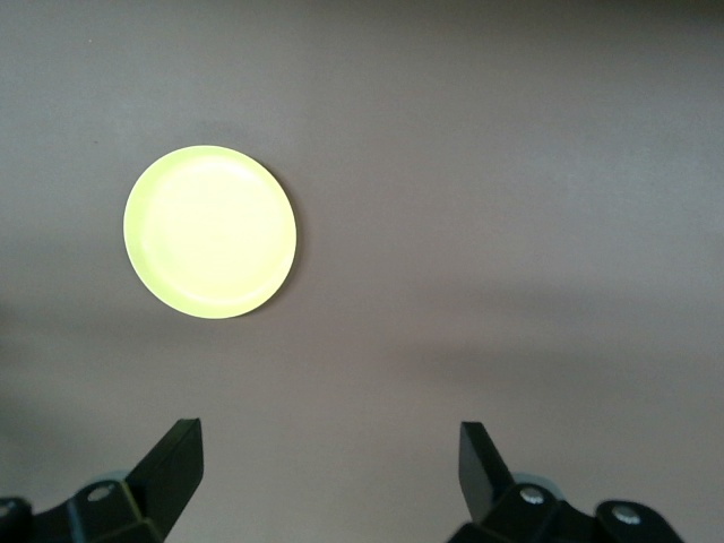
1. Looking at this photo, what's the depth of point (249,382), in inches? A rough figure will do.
20 inches.
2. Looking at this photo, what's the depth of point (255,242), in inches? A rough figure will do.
19 inches.
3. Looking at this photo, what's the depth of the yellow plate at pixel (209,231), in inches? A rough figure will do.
19 inches.
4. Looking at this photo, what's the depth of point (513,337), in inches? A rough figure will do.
20 inches.
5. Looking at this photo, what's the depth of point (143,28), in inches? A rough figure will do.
18 inches.
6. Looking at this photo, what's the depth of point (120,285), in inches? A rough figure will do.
19 inches.
